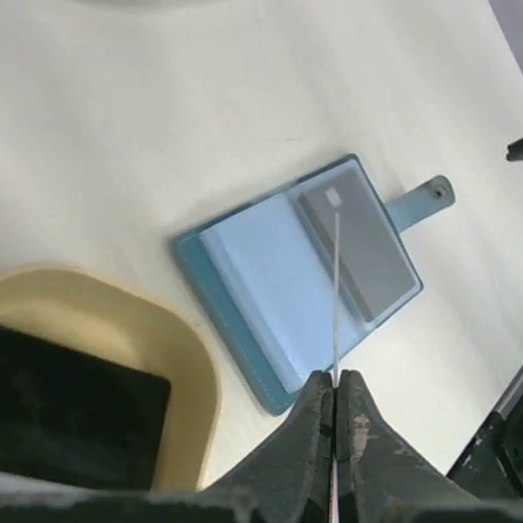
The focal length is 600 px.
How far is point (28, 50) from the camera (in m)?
0.265
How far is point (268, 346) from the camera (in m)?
0.304
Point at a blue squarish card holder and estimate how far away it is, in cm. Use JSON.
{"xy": [251, 256], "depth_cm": 31.0}
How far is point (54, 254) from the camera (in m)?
0.253
